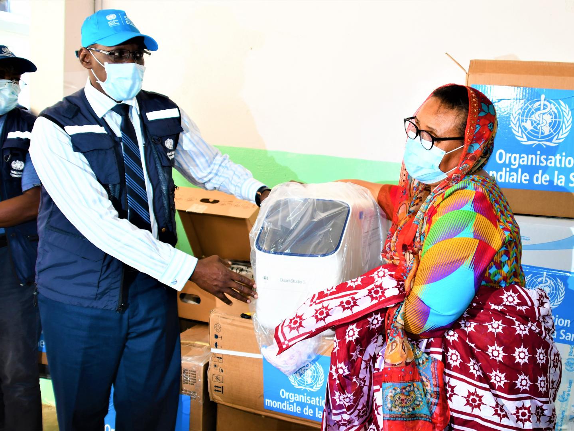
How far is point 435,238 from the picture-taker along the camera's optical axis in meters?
1.16

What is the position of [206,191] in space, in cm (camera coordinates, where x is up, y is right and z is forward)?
(12, -40, 254)

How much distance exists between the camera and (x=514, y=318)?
120 centimetres

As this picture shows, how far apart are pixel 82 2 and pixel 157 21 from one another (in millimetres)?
454

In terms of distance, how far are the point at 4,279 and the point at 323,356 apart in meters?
1.42

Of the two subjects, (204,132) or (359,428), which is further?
(204,132)

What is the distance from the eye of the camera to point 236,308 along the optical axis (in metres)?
2.04

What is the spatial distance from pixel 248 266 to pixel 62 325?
35.9 inches

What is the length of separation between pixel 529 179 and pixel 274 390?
1.25 m

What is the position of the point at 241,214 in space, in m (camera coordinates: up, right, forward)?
(0.01, -0.20, 2.29)

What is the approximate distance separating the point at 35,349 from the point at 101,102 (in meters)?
1.32

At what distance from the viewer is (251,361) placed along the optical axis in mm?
1994

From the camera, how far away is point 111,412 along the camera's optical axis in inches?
90.1

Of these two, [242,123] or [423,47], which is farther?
[242,123]

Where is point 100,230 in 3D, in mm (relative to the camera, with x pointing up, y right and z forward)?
(-45, -556, 1543)

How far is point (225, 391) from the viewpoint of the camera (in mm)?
2083

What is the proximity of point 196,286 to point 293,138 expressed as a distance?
2.89 feet

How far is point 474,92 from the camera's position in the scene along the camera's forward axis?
1304 mm

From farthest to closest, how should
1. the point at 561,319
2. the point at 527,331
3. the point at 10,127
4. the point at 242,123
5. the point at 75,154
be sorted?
the point at 242,123
the point at 10,127
the point at 561,319
the point at 75,154
the point at 527,331

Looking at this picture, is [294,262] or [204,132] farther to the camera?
[204,132]

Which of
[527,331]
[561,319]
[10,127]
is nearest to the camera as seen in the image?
[527,331]

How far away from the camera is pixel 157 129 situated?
5.71ft

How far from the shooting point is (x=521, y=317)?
47.2 inches
